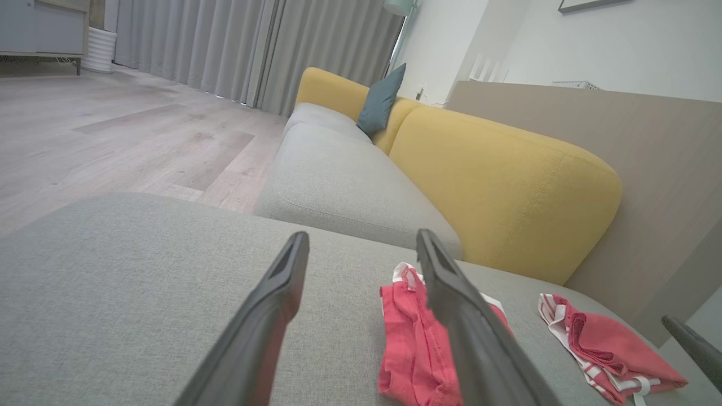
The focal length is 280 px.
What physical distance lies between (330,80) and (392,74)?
3.253 ft

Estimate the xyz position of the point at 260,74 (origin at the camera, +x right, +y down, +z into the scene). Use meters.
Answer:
(-1.194, -1.688, 3.260)

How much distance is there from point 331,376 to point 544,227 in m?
0.68

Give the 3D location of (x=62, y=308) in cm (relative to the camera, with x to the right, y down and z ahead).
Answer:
(-24.5, 7.7, 21.3)

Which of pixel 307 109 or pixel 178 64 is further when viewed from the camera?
pixel 178 64

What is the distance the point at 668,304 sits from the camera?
0.63 m

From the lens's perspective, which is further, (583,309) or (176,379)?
(583,309)

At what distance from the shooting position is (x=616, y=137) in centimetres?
79.6

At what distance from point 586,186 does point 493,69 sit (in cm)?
147.0

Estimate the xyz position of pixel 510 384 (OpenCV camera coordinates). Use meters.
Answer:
(0.029, 0.033, 0.053)

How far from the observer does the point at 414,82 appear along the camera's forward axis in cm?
247.5

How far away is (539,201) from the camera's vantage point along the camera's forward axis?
2.206 feet

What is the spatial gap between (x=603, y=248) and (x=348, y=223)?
0.73 meters

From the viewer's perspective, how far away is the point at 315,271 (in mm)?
356

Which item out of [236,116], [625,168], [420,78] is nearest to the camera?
[625,168]

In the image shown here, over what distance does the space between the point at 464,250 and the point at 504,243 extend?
0.418 ft

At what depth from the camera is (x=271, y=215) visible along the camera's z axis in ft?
2.06

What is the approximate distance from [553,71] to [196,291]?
5.997ft

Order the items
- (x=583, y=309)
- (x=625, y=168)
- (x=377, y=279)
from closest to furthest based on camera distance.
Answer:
1. (x=377, y=279)
2. (x=583, y=309)
3. (x=625, y=168)

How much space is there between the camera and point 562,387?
315 millimetres

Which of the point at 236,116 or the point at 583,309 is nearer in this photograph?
the point at 583,309

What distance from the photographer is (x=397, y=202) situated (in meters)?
0.79

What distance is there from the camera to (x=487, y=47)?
1.73 metres
